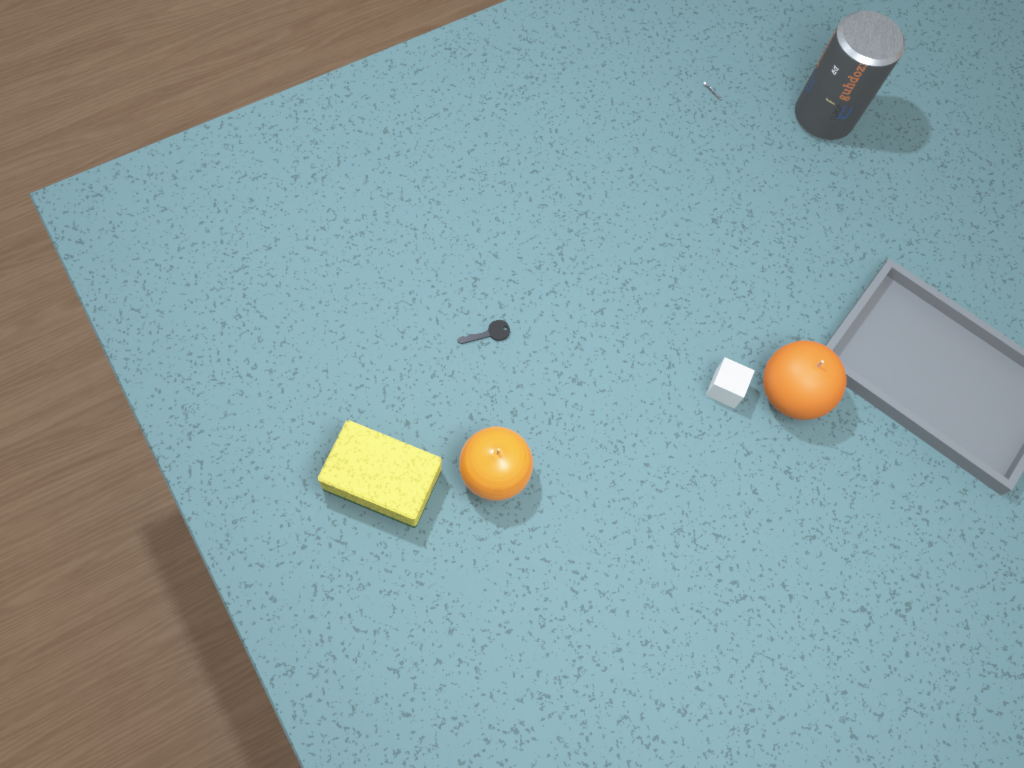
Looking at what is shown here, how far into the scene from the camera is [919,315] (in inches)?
35.71

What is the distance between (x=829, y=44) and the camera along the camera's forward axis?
89.9 cm

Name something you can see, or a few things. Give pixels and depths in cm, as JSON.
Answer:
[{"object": "sponge", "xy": [380, 473], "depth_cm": 77.7}, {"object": "can", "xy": [849, 74], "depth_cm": 88.8}]

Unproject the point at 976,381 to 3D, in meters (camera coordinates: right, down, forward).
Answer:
(0.442, -0.002, 0.885)

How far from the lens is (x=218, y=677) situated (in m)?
1.53

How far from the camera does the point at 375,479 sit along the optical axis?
774 mm

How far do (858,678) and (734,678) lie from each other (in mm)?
106

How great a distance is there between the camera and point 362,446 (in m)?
0.78

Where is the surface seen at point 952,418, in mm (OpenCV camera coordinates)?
(411, 32, 869)

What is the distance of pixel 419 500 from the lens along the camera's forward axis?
771mm

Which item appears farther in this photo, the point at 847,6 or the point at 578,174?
the point at 847,6

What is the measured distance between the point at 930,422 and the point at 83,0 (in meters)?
1.95

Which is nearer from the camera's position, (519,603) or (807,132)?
(519,603)

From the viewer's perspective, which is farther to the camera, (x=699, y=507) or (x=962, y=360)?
(x=962, y=360)

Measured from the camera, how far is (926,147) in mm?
986

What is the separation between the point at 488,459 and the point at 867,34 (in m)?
0.54

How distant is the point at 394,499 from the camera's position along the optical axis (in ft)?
2.52

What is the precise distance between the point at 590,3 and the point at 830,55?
10.85 inches
